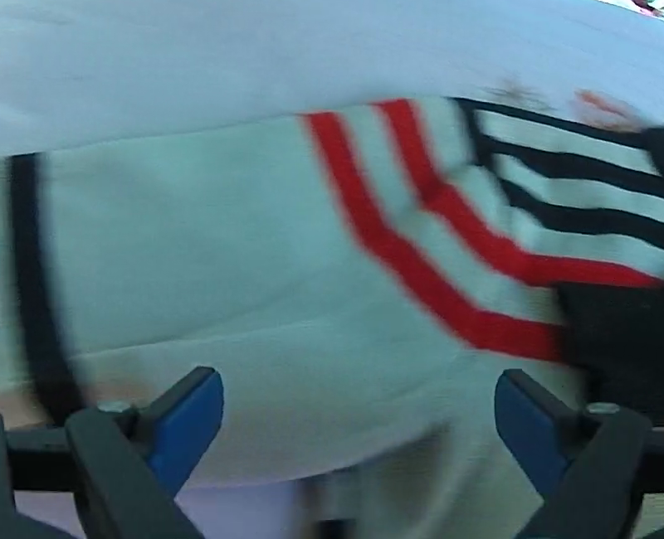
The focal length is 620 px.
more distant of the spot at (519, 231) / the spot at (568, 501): the spot at (519, 231)
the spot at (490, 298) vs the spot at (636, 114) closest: the spot at (490, 298)
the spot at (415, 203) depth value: 27.8 cm
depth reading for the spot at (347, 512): 18.2 cm
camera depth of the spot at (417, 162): 29.5 cm
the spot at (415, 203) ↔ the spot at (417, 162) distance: 2.7 cm
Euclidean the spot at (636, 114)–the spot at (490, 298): 22.2 cm
